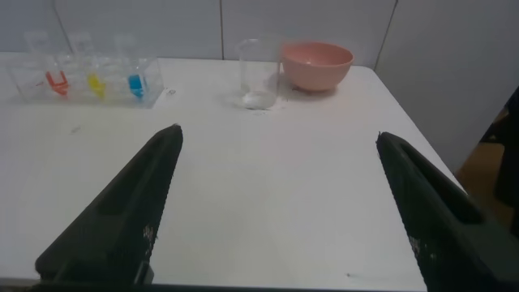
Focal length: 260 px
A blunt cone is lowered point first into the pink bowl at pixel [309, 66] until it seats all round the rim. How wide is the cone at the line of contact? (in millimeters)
143 millimetres
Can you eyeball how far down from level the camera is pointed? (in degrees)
38°
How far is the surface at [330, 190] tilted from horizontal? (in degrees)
0°
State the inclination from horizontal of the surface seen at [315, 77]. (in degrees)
72°
